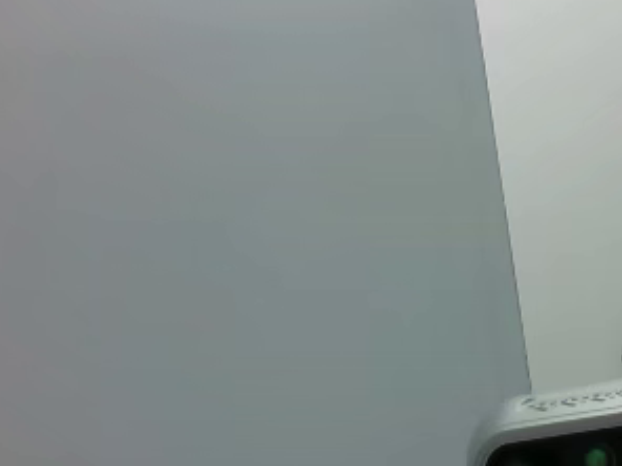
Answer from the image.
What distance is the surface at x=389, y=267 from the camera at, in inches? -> 31.3
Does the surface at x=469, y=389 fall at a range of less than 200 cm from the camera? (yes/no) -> yes
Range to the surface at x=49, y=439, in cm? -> 80.5
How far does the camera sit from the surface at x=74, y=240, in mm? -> 835
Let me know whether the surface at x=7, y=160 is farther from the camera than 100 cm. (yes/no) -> no
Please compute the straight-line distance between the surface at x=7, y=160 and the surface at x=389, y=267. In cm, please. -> 26.4
